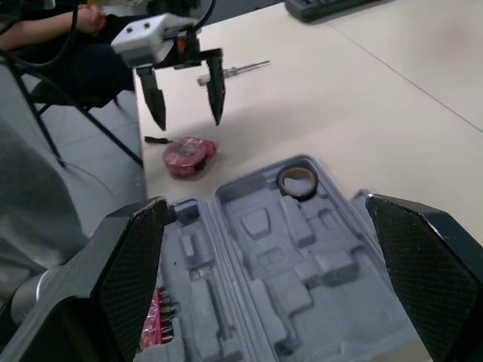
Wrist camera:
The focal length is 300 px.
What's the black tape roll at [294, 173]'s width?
4.2 centimeters
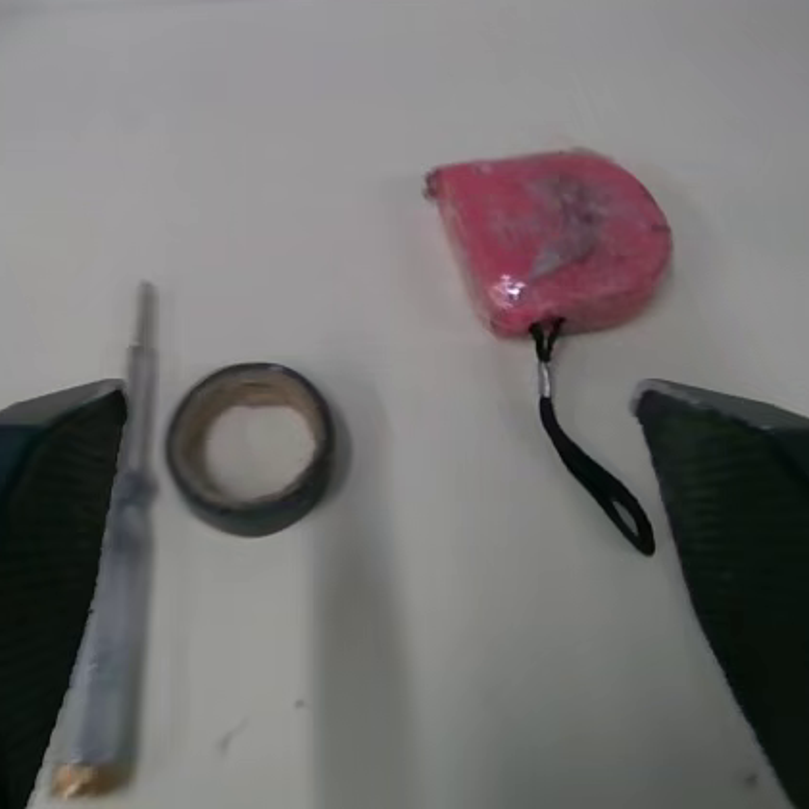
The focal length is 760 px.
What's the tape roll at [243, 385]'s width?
4.2 centimeters
